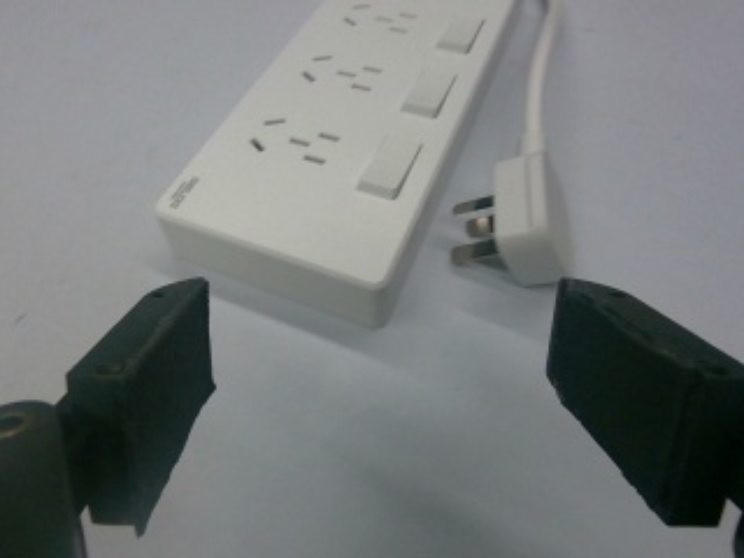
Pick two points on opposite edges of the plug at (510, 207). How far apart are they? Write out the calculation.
Actual span ≈ 3.7 cm
Edge pixels: (510, 159), (510, 273)
Span in pixels = 273 - 159 = 114 px
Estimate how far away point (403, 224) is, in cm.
16.2
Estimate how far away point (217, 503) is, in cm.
14.2
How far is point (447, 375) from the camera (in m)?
0.158
